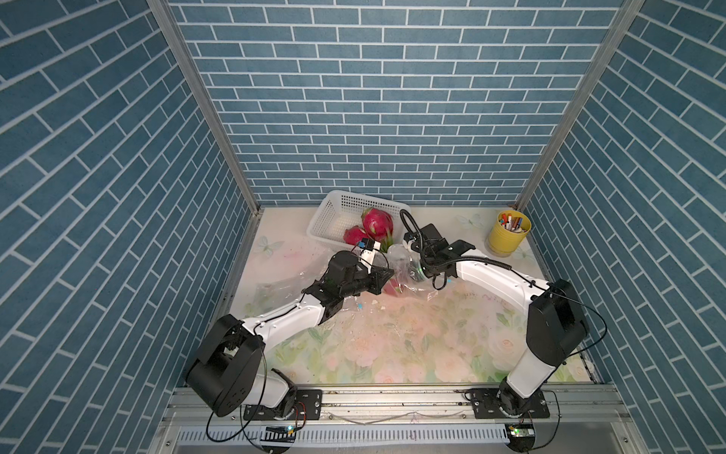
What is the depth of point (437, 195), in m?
1.227
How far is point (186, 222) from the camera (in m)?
0.833
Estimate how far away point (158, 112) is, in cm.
71.6
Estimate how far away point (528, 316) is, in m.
0.485
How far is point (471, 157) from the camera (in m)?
1.076
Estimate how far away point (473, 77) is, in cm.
85.4
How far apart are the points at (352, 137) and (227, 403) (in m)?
0.851
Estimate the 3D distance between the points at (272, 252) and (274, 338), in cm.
64.1
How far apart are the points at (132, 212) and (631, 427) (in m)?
1.353
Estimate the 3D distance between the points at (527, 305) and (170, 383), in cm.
91.7
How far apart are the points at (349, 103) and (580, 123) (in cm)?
76.1
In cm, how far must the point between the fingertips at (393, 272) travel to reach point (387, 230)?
21.4
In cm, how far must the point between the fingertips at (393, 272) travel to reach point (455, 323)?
28.3
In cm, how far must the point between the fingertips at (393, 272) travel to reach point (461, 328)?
30.1
